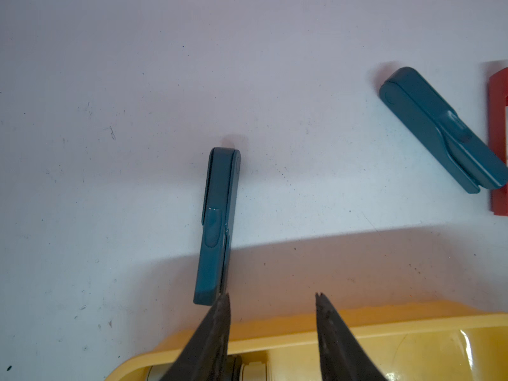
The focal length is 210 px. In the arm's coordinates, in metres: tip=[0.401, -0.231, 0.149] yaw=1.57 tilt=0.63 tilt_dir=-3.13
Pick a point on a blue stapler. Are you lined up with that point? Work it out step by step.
Blue stapler: at (410, 97)
Where the gripper would land if lowered vertically: (270, 259)
Error right in the image ≈ 0.138 m
Error up in the image ≈ 0.149 m
Image right, in the arm's axes = (cos(yaw), sin(yaw)) = (cos(1.57), sin(1.57)) = (0.001, 1.000)
Image up, in the arm's axes = (-sin(yaw), cos(yaw)) = (-1.000, 0.001)
Move = error right × image right + error up × image up = 0.138 × (0.001, 1.000) + 0.149 × (-1.000, 0.001) = (-0.149, 0.138) m
Target = tip + move = (0.401, -0.231) + (-0.149, 0.138) = (0.252, -0.093) m
Distance to move = √((-0.149)² + 0.138²) = 0.203 m
Lined up (within 0.02 m)? 0.203 ≥ 0.02, so no
